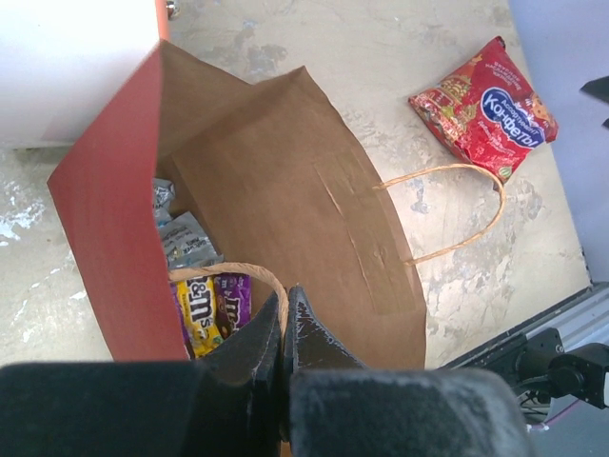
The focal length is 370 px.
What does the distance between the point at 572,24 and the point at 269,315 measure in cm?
85.9

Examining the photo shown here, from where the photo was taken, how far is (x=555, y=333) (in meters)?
0.655

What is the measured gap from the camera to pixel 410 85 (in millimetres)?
607

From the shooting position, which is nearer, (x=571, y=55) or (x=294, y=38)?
(x=294, y=38)

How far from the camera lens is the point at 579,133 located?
0.712 m

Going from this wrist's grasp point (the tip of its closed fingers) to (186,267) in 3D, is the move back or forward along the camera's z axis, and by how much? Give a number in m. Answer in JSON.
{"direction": "forward", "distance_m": 0.270}

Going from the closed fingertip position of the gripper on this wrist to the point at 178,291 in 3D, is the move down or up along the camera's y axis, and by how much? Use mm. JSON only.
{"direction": "down", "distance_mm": 43}

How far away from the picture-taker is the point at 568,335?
679 millimetres

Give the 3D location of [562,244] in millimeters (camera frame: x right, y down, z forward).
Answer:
(490, 24, 708)

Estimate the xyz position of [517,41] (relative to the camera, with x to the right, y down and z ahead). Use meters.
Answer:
(0.410, -0.375, 0.721)

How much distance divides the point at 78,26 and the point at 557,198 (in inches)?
31.45

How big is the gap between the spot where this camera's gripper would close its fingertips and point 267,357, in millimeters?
69

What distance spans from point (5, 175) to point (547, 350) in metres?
0.824

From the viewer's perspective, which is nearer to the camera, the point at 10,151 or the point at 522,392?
the point at 10,151

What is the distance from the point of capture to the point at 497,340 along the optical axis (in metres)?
0.619

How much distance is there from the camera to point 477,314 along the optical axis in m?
0.609

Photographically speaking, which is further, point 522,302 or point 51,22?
point 522,302

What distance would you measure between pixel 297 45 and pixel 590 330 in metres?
0.743

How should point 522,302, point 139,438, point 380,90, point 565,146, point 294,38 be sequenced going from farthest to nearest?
point 565,146 → point 522,302 → point 380,90 → point 294,38 → point 139,438

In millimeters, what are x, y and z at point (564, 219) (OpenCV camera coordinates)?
(501, -24, 719)

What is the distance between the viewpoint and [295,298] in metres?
0.126

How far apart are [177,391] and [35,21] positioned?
0.900 feet

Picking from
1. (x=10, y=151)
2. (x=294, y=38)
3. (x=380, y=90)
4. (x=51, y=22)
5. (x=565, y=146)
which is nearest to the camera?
(x=51, y=22)

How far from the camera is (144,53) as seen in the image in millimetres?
244

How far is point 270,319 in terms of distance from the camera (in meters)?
0.105

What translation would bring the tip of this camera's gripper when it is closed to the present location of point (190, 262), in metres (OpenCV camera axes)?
(-0.127, 0.010, 0.272)

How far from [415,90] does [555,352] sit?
49.8 cm
